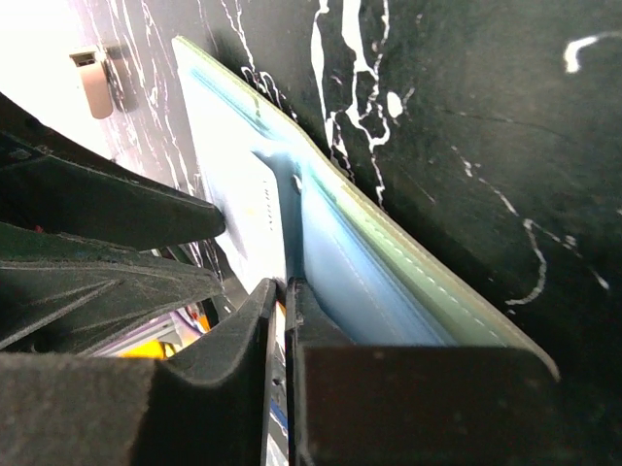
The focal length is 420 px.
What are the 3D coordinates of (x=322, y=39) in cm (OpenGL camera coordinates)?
(0.2, 4.4, -9.6)

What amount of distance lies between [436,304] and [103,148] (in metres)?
0.650

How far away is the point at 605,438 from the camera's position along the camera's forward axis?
0.230 ft

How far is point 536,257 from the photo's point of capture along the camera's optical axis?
0.226ft

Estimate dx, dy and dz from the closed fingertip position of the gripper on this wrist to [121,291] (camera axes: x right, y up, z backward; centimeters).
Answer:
(-5.9, -0.2, -0.4)

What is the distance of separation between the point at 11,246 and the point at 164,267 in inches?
1.82

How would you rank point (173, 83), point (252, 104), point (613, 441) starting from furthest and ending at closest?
point (173, 83) → point (252, 104) → point (613, 441)

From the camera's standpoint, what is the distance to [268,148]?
0.122m

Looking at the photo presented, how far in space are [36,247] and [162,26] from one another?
0.116 meters

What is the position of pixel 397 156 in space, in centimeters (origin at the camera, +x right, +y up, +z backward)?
(1.8, 1.6, -8.9)

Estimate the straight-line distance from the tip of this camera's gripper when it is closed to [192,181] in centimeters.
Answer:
12.4

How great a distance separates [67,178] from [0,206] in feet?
0.100

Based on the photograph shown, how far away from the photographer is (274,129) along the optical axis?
121 mm

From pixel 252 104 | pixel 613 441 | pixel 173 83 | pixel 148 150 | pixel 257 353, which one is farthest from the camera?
pixel 148 150

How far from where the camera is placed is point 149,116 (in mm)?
282

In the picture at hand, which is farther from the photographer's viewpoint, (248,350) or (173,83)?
(173,83)

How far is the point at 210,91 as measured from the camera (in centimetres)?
14.1

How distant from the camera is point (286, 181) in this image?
0.400ft

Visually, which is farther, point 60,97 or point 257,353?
point 60,97

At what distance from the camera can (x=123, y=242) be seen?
0.185 m

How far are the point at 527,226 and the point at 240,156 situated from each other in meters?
0.093

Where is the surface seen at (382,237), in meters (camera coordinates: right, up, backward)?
(0.016, -0.001, -0.093)

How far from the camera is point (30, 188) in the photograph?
160mm

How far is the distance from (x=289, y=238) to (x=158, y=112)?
16.9 centimetres

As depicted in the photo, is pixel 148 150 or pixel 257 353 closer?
pixel 257 353

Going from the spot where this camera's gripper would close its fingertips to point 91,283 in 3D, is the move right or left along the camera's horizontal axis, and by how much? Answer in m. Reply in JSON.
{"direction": "left", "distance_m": 0.067}

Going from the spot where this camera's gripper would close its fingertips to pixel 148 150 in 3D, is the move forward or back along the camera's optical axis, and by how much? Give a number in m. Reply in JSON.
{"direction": "forward", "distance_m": 0.184}
